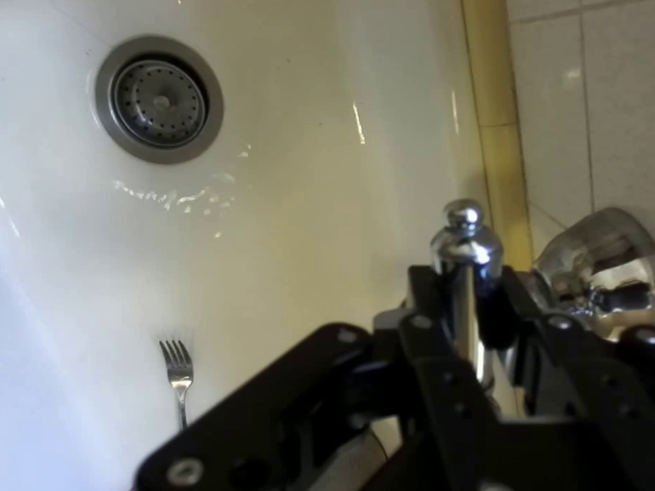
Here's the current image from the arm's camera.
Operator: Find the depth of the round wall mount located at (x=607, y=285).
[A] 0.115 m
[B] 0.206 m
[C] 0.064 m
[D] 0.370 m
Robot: [B] 0.206 m
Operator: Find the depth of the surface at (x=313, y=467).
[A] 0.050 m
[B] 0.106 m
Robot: [B] 0.106 m
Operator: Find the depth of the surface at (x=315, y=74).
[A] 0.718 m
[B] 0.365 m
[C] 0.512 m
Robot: [C] 0.512 m
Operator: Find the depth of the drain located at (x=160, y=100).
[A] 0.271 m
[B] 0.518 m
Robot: [B] 0.518 m
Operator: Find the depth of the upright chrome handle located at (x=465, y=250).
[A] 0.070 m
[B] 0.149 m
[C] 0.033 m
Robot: [B] 0.149 m
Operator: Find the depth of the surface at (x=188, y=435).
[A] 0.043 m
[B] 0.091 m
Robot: [B] 0.091 m
